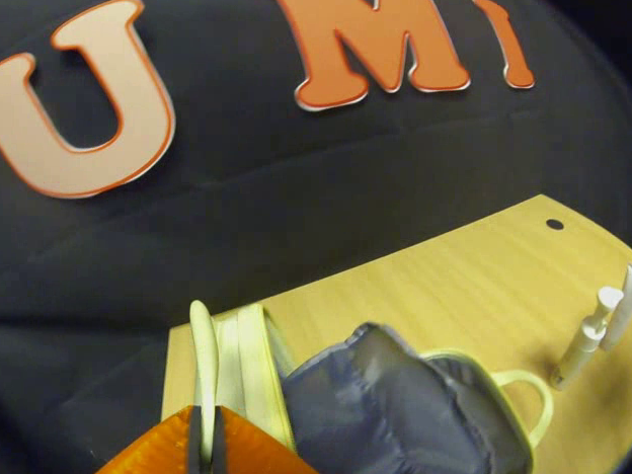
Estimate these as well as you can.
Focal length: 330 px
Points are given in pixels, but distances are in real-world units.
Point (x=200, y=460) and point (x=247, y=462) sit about 0.6 in from each other.
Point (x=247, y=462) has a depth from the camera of 3.1 in.
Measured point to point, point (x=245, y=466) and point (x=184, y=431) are 1.2 in apart.
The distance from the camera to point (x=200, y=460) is 3.0 in.
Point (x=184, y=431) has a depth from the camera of 3.6 in.
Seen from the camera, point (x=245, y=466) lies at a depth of 3.0 in.
